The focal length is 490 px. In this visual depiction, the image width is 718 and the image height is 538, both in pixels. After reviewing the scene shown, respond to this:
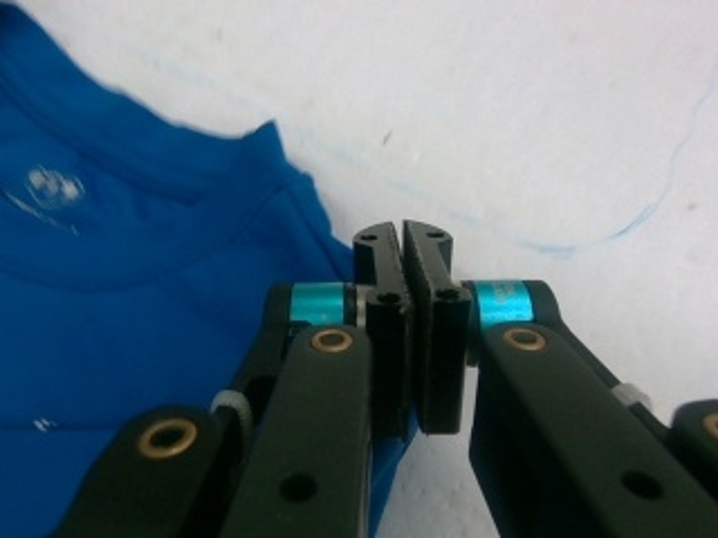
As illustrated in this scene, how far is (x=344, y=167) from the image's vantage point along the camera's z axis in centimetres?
14.4

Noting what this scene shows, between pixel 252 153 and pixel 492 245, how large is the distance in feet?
0.23

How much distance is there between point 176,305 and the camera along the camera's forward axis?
0.12 m

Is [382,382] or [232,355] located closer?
[382,382]

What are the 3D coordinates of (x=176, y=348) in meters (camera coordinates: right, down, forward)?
(-0.044, 0.019, 0.115)

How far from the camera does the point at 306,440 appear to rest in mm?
53

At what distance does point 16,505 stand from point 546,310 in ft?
0.38

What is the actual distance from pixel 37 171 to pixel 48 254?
0.03m

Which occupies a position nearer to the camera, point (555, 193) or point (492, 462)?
point (492, 462)

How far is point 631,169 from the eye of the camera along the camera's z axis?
0.14 m

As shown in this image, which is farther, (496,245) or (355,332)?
(496,245)

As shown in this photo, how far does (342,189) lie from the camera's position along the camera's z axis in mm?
141

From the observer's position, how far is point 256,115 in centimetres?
15.5

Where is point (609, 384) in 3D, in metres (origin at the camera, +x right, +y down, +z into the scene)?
(0.035, 0.016, 0.068)

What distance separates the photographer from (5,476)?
10.5 centimetres

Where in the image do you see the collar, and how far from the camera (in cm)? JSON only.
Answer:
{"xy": [43, 187], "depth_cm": 13.7}

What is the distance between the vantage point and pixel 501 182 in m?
0.14
